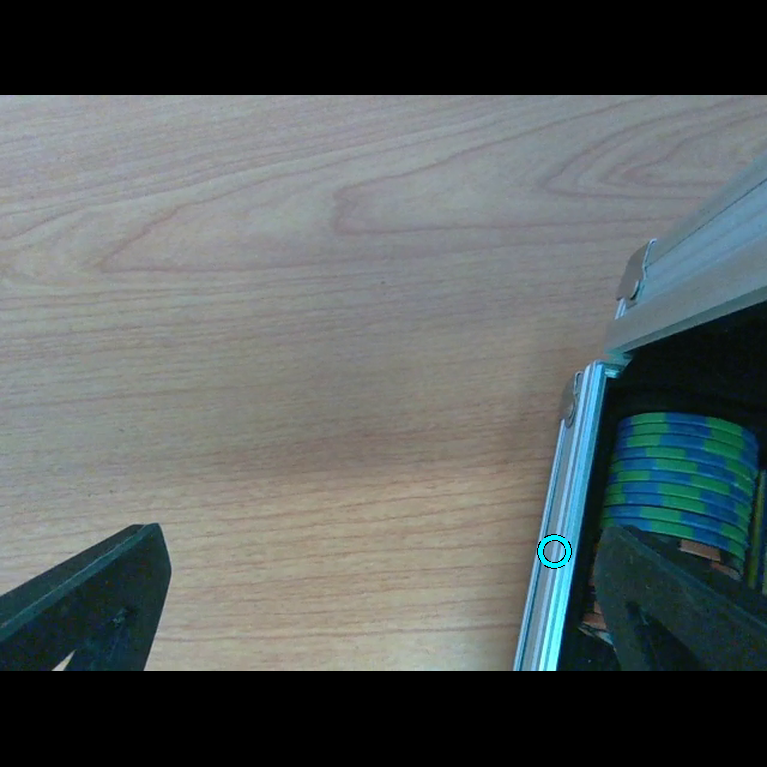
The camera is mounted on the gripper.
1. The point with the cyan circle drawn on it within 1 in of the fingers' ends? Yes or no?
No.
